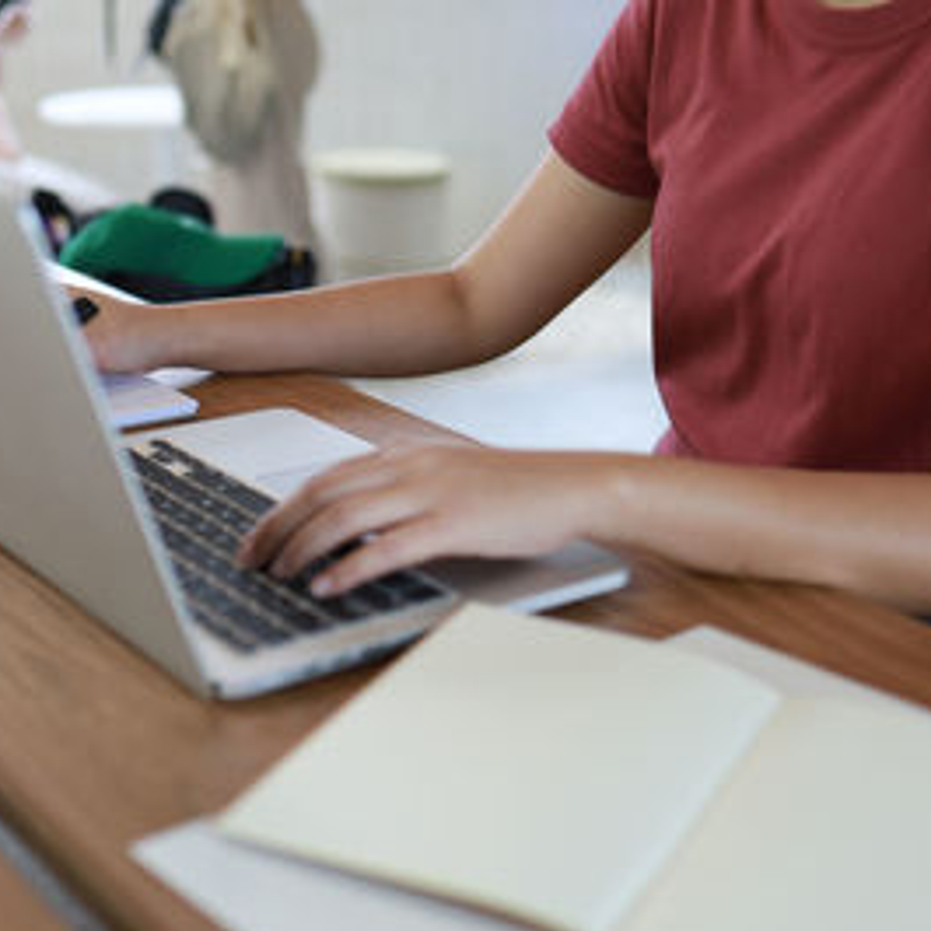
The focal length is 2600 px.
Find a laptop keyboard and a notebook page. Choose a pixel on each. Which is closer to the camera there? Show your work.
Laptop keyboard: pixel (236, 589), depth ≈ 114.5 cm
Notebook page: pixel (516, 768), depth ≈ 99.8 cm
Compare the depths: 99.8 < 114.5
Closer to the camera: notebook page
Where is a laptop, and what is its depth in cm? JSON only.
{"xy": [68, 456], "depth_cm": 106.3}
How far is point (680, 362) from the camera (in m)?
1.544
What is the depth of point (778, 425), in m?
1.476
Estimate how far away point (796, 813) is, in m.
0.982
